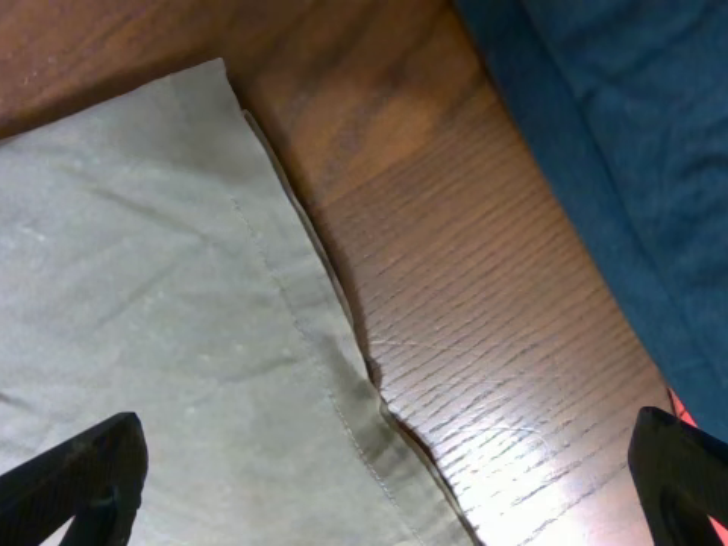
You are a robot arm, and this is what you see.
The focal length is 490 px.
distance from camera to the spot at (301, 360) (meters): 0.19
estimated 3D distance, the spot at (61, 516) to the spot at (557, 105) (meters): 0.17
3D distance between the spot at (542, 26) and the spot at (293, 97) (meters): 0.09
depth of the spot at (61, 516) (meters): 0.07
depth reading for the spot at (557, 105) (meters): 0.16
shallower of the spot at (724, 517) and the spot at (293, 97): spot at (724, 517)
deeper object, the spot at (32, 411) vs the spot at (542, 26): spot at (32, 411)
